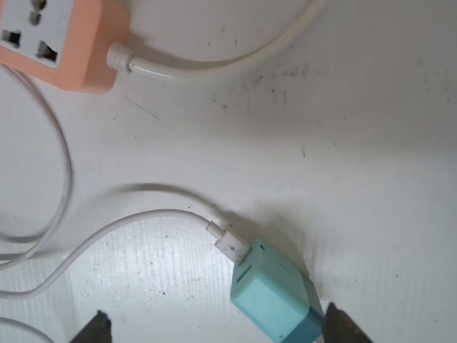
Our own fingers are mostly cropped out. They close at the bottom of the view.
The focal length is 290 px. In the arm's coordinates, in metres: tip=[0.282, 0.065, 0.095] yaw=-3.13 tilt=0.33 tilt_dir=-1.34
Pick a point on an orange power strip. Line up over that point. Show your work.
Orange power strip: pixel (3, 4)
Spot straight below the gripper: (226, 238)
Error right in the image ~ -0.110 m
Error up in the image ~ 0.115 m
Image right, in the arm's axes = (cos(yaw), sin(yaw)) = (cos(-3.13), sin(-3.13)) = (-1.000, -0.012)
Image up, in the arm's axes = (-sin(yaw), cos(yaw)) = (0.012, -1.000)
Move = error right * image right + error up * image up = -0.110 * (-1.000, -0.012) + 0.115 * (0.012, -1.000) = (0.111, -0.114) m
Target = tip + move = (0.282, 0.065) + (0.111, -0.114) = (0.393, -0.049) m
Distance to move = sqrt(0.111**2 + (-0.114)**2) = 0.159 m
Already lined up (within 0.02 m)? 0.159 >= 0.02, so no
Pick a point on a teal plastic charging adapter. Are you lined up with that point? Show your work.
Teal plastic charging adapter: pixel (274, 295)
Spot straight below the gripper: (226, 238)
Error right in the image ~ 0.025 m
Error up in the image ~ -0.014 m
Image right, in the arm's axes = (cos(yaw), sin(yaw)) = (cos(-3.13), sin(-3.13)) = (-1.000, -0.012)
Image up, in the arm's axes = (-sin(yaw), cos(yaw)) = (0.012, -1.000)
Move = error right * image right + error up * image up = 0.025 * (-1.000, -0.012) + (-0.014) * (0.012, -1.000) = (-0.025, 0.014) m
Target = tip + move = (0.282, 0.065) + (-0.025, 0.014) = (0.257, 0.079) m
Distance to move = sqrt((-0.025)**2 + 0.014**2) = 0.029 m
Lined up (within 0.02 m)? 0.029 >= 0.02, so no
